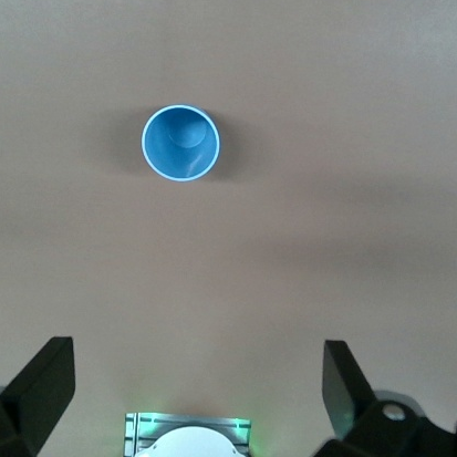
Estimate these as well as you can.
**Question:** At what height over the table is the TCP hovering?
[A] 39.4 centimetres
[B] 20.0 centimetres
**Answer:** A

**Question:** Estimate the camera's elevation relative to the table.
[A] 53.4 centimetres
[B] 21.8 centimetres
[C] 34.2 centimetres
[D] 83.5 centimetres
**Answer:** A

